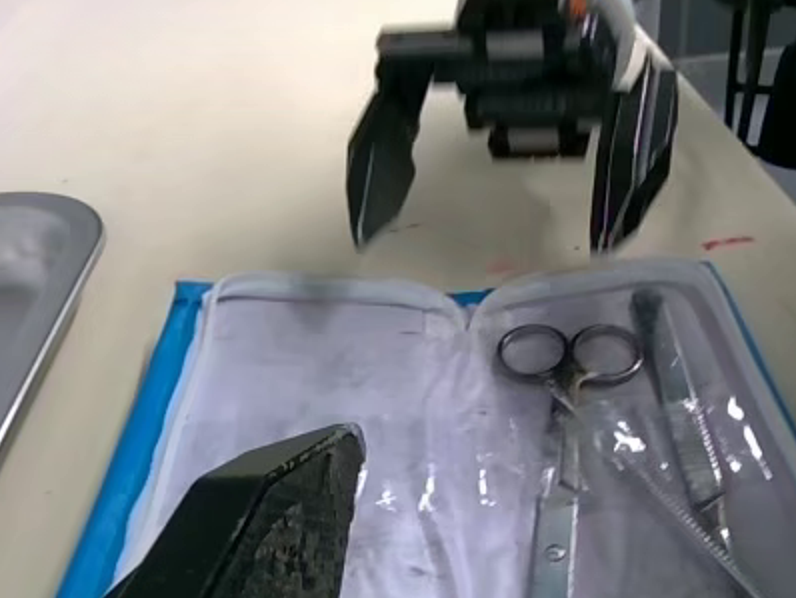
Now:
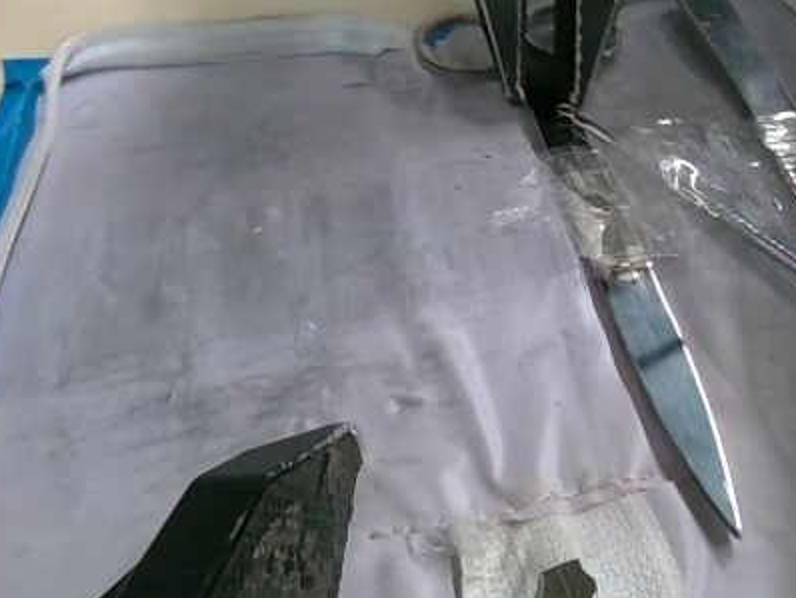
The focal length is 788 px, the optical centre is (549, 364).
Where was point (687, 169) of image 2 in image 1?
[613, 438]
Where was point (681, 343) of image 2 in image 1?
[585, 552]
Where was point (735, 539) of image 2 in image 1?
out of view
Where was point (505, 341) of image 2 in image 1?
[479, 540]
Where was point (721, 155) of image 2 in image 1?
[637, 428]
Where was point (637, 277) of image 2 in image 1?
[565, 505]
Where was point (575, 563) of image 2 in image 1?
out of view
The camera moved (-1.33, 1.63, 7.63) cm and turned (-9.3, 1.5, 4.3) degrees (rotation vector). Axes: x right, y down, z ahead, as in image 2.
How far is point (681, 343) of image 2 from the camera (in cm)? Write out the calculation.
Match in image 1: (585, 552)
Lens distortion: small
Corrected for the turn = (585, 552) rotated by (9.3, -1.5, -4.3) degrees = (573, 418)
Parallax in x = 573 − 681 = -108 px
Pixels from centre = 573 − 549 = 24 px
Depth = (focal length × move right − pixels from centre × move ahead) / parallax = (788 × (-1.33) − 24 × 7.63) / (-108) = (-1048.04 − 183.12) / (-108) = -1231.16 / (-108) = 11.4 cm
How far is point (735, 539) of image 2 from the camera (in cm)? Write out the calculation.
Match in image 1: out of view, so can't triangulate
Estimated depth ≈ 9.6 cm
